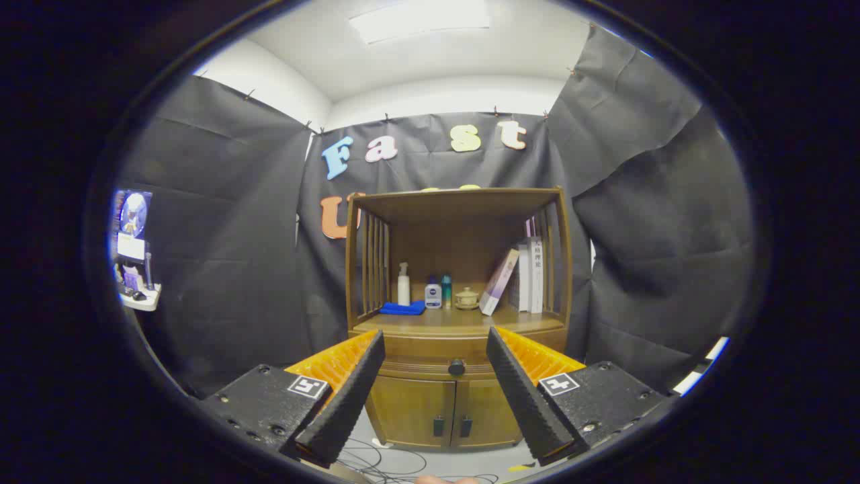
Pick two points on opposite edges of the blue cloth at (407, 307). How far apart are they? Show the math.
Real span: about 14.4 cm
Opposite edges: (381, 307), (424, 307)
Span in the image = 424 - 381 = 43 px
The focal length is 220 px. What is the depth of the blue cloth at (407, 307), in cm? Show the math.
Distance from the camera = focal length * real span / span in the image = 220 * 14.4 / 43 = 73.7 cm
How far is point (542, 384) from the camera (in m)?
0.064
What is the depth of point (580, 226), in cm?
103.2
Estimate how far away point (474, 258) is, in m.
0.829
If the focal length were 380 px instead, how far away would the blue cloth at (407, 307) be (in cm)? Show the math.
Distance from the camera = focal length * real span / span in the image = 380 * 14.4 / 43 = 127.3 cm
